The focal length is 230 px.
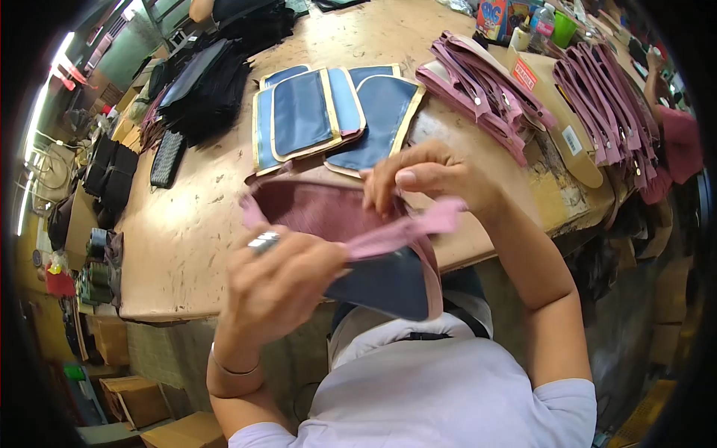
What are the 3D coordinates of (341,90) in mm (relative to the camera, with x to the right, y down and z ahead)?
(-42, -259, 380)

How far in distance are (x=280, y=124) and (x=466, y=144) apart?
32.5cm

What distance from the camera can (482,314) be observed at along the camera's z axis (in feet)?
1.244

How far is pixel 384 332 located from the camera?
31.9 cm

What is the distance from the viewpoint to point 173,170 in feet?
1.342

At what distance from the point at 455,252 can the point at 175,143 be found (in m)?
0.671

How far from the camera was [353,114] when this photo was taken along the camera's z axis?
363 millimetres

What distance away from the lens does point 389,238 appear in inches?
5.63

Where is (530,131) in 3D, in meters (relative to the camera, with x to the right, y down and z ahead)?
(0.295, -0.169, 0.298)

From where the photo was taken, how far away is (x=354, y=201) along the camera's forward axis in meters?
0.220

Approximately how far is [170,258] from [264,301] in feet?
1.498

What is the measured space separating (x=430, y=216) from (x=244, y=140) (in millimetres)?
424

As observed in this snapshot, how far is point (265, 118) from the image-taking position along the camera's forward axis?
0.382 metres

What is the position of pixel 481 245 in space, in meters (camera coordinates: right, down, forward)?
(0.170, 0.027, 0.298)

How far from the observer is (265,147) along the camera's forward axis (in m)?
0.365

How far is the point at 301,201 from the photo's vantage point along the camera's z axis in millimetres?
225

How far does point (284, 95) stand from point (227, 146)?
16.3 centimetres
